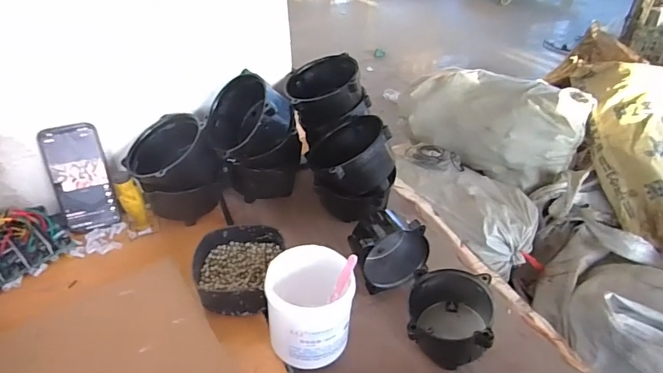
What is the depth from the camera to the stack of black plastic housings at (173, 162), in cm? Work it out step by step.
Opposite edges: (150, 125), (206, 214)
True size across the view ≈ 16.3 cm
Apparent size = √((206 − 150)² + (214 − 125)²) = 105 px
Focal length ≈ 440 px
Distance = focal length × true size ÷ apparent size = 440 × 16.3 ÷ 105 = 68.3 cm
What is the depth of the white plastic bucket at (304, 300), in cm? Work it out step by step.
Opposite edges: (309, 244), (309, 369)
True size across the view ≈ 14.2 cm
Apparent size = 369 − 244 = 125 px
Distance = focal length × true size ÷ apparent size = 440 × 14.2 ÷ 125 = 50.0 cm
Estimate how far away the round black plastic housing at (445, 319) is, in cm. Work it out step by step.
Opposite edges: (450, 268), (450, 370)
True size across the view ≈ 11.9 cm
Apparent size = 370 − 268 = 102 px
Distance = focal length × true size ÷ apparent size = 440 × 11.9 ÷ 102 = 51.3 cm
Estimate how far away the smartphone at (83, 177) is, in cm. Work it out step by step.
Opposite edges: (62, 125), (95, 229)
True size across the view ≈ 16.7 cm
Apparent size = √((95 − 62)² + (229 − 125)²) = 109 px
Distance = focal length × true size ÷ apparent size = 440 × 16.7 ÷ 109 = 67.4 cm
